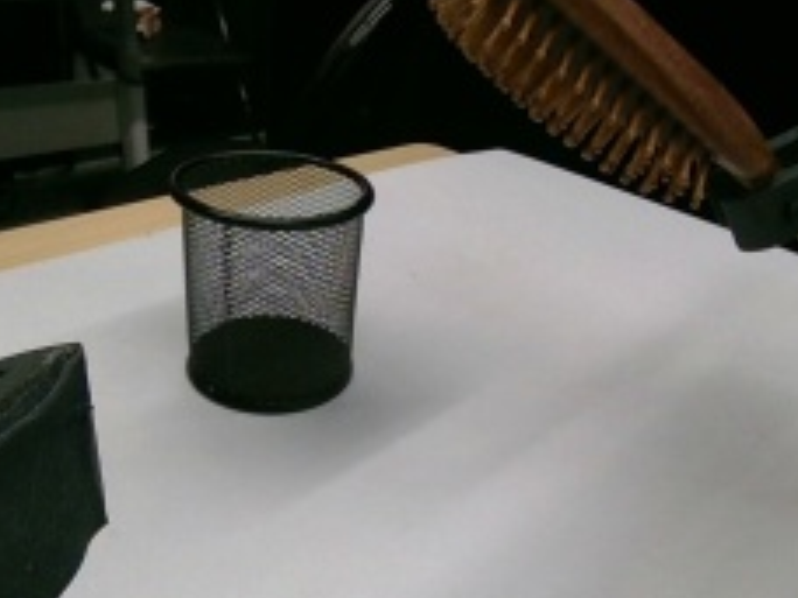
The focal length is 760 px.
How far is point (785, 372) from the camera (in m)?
0.449
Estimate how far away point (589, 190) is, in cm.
68.5
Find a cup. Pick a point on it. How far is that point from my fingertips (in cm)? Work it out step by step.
Where the fingertips would meet: at (487, 384), depth ≈ 11.2 cm
Cup: at (288, 337), depth ≈ 34.2 cm
Forward = object depth − fingertip depth = 34.2 − 11.2 = 23.0 cm
Right of the fingertips ≈ -6.9 cm
Down from the fingertips ≈ -1.7 cm
Straight-line distance = √(forward² + right² + down²) = √(23.0² + (-6.9)² + (-1.7)²) = 24.1 cm
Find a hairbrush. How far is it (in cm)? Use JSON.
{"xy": [540, 19], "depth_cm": 23.2}
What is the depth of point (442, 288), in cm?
49.2
